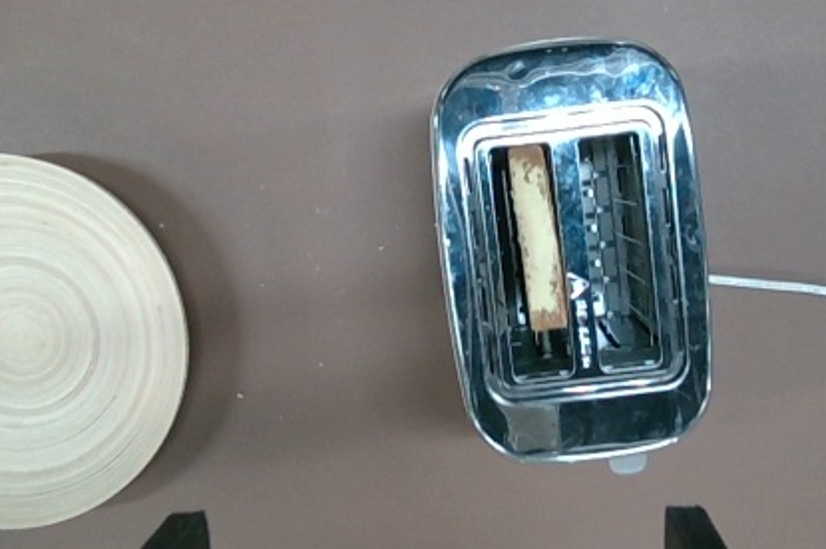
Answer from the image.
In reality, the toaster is 15.7 centimeters wide.
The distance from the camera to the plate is 62.6 centimeters.
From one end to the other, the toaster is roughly 24.6 centimeters.
